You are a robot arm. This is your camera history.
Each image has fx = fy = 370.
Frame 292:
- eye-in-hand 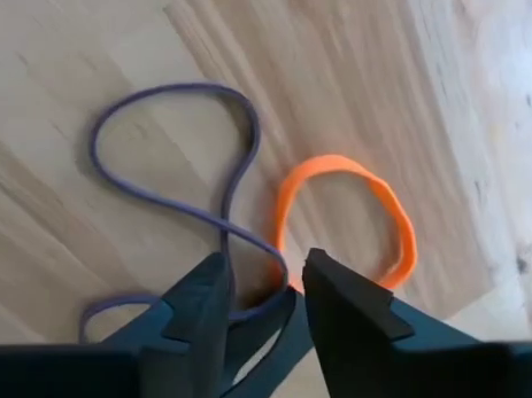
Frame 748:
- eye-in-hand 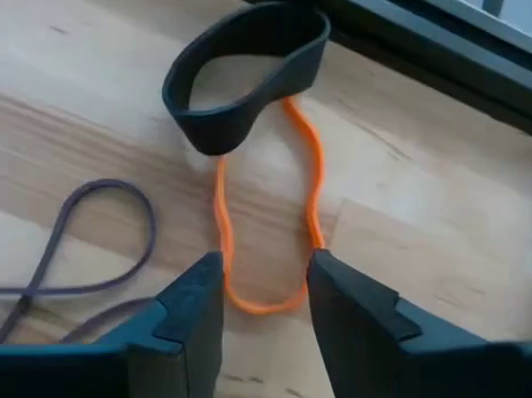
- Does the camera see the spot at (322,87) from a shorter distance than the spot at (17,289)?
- No
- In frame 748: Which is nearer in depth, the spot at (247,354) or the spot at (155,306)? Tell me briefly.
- The spot at (155,306), by the look of it.
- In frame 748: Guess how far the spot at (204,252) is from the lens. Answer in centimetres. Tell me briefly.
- Maybe 11.7 cm.
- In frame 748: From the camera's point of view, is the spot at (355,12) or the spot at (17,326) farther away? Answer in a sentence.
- The farther one is the spot at (355,12).
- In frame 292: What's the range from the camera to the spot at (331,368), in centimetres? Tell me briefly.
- Estimated at 8.3 cm.
